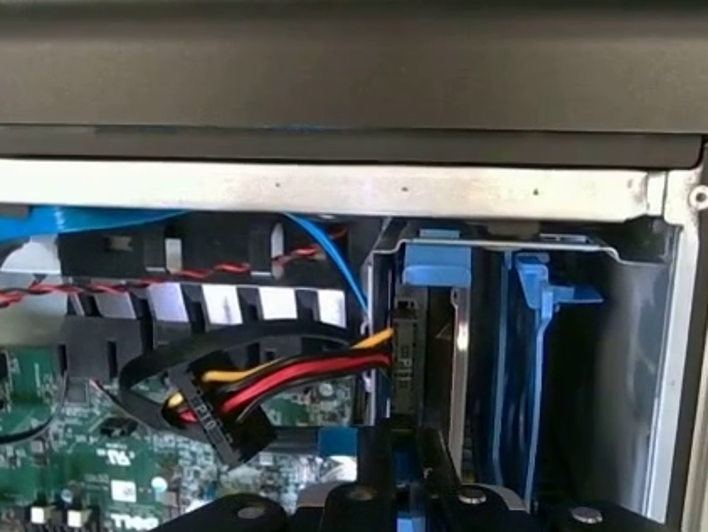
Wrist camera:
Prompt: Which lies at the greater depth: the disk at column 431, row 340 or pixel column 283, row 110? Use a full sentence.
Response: Ranking the disk at column 431, row 340 and pixel column 283, row 110 by depth, the farther comes out as the disk at column 431, row 340.

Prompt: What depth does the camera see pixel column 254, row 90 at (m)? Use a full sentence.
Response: Along the camera's viewing axis, pixel column 254, row 90 is 0.144 meters out.

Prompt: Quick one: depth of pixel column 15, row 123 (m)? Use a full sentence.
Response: Pixel column 15, row 123 appears at a camera distance of 0.153 meters.

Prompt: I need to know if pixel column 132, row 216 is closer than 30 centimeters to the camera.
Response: Yes

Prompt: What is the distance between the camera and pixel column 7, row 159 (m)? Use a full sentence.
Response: The depth of pixel column 7, row 159 is 0.158 meters.

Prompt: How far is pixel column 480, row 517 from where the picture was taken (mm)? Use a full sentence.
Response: The depth of pixel column 480, row 517 is 96 millimeters.

